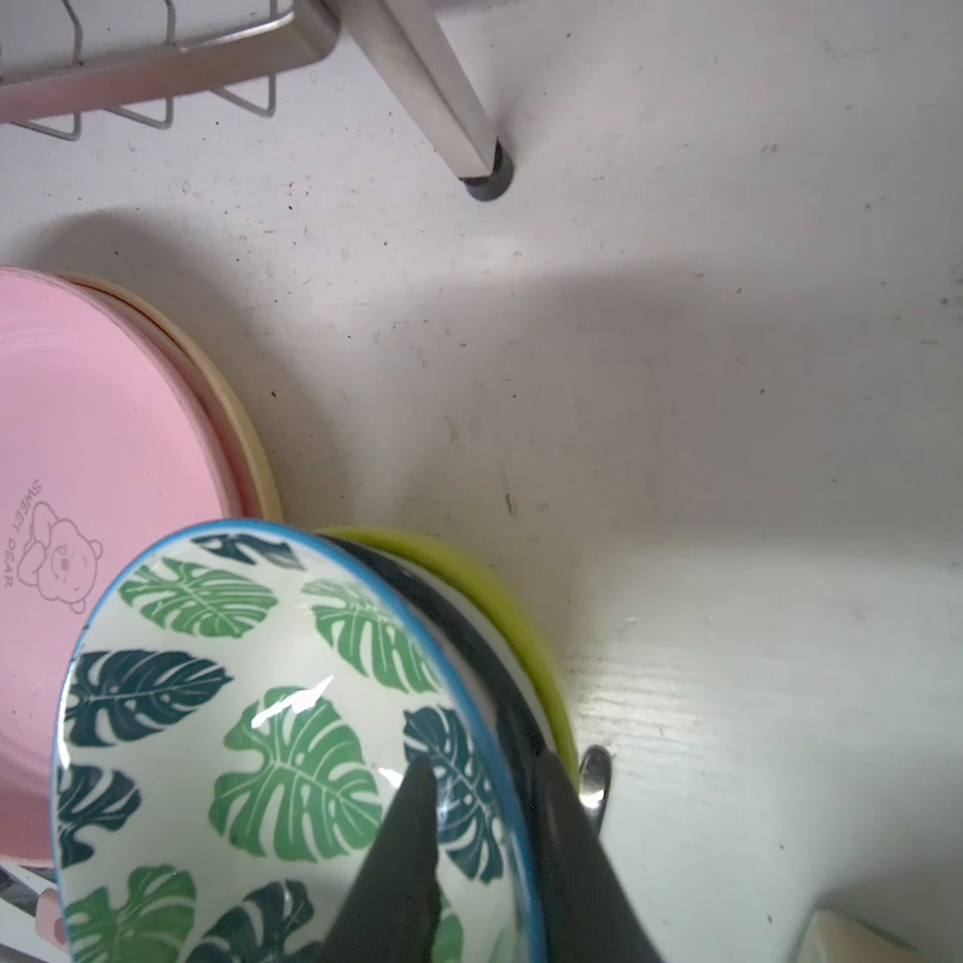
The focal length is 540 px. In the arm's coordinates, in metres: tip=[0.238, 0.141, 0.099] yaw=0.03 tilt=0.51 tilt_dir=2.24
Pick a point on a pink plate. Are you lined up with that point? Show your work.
Pink plate: pixel (10, 439)
Going straight down, the gripper lands at: (565, 620)
Error right in the image ~ -0.213 m
Error up in the image ~ 0.055 m
Image right, in the arm's axes = (cos(yaw), sin(yaw)) = (cos(0.03), sin(0.03)) = (1.000, 0.030)
Image up, in the arm's axes = (-sin(yaw), cos(yaw)) = (-0.030, 1.000)
Move = error right * image right + error up * image up = -0.213 * (1.000, 0.030) + 0.055 * (-0.030, 1.000) = (-0.215, 0.049) m
Target = tip + move = (0.238, 0.141) + (-0.215, 0.049) = (0.023, 0.190) m
Length of the move = sqrt((-0.215)**2 + 0.049**2) = 0.221 m
Lined up (within 0.02 m)? 0.221 >= 0.02, so no
